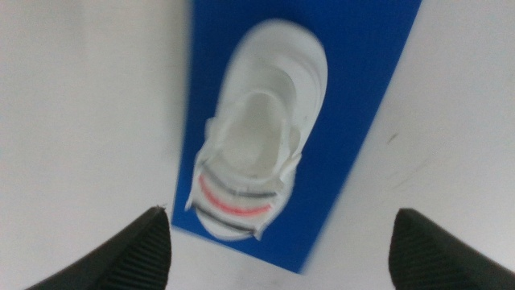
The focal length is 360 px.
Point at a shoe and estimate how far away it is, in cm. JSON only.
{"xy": [261, 138], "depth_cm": 18.6}
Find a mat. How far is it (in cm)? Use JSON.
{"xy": [363, 96], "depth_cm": 17.2}
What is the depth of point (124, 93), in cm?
19.7
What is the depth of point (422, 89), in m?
0.166
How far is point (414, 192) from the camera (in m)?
0.190
